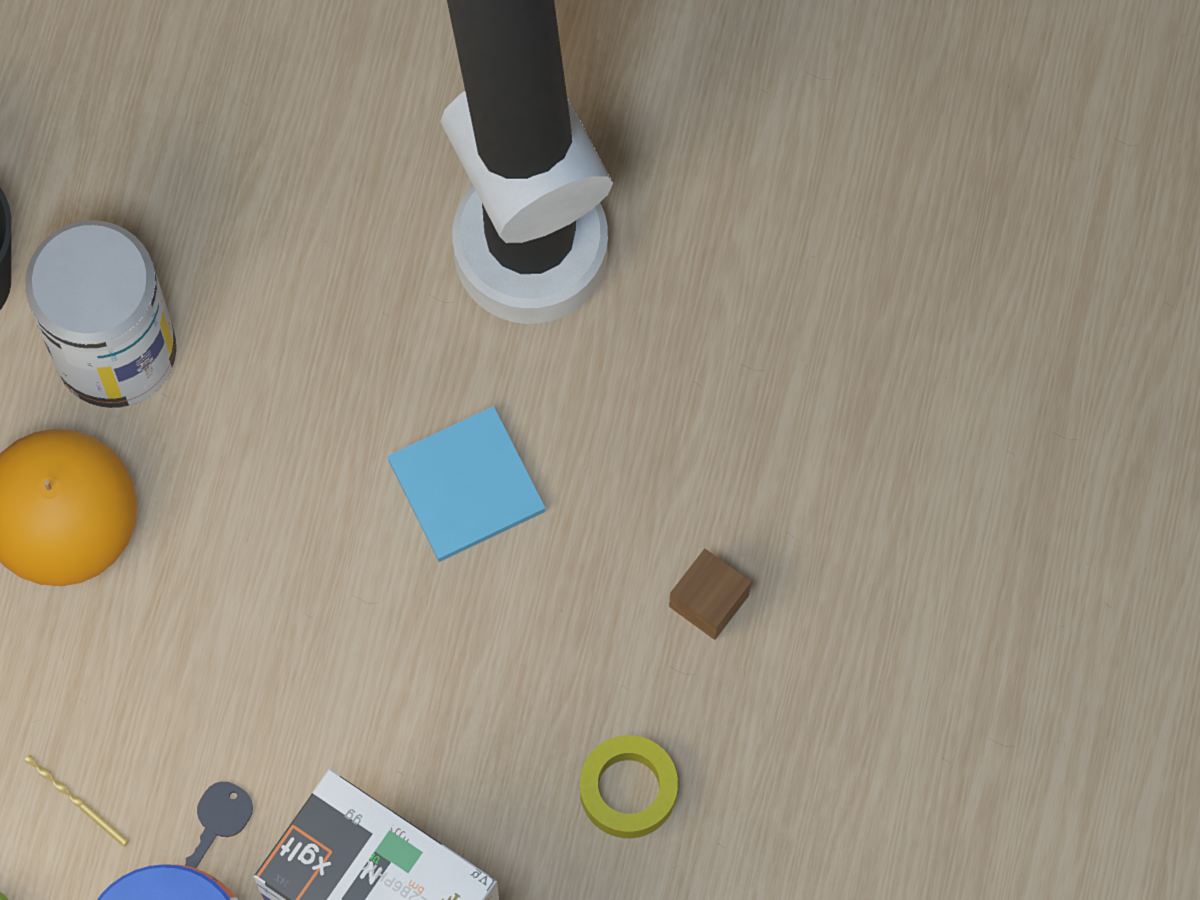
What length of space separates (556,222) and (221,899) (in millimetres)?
378

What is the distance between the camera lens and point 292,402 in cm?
222.3

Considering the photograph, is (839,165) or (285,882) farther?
(839,165)

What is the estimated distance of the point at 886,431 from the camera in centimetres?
221.9

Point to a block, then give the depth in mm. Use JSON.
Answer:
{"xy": [709, 594], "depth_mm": 2163}

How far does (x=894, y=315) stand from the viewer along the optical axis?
2238 mm

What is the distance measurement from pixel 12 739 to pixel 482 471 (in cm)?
28.3

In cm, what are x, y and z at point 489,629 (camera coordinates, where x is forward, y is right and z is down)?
(218.9, -5.8, 9.4)

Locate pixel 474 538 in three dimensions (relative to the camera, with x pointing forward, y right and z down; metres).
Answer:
(2.194, -0.066, 0.047)

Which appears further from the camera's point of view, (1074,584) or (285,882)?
(1074,584)

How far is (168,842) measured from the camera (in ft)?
7.077

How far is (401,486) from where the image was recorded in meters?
2.208

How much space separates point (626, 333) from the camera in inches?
87.97

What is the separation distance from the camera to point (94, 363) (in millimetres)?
2141

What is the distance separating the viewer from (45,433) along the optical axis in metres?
2.156

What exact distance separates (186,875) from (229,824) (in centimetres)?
10.7

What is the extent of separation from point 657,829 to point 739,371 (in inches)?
9.94
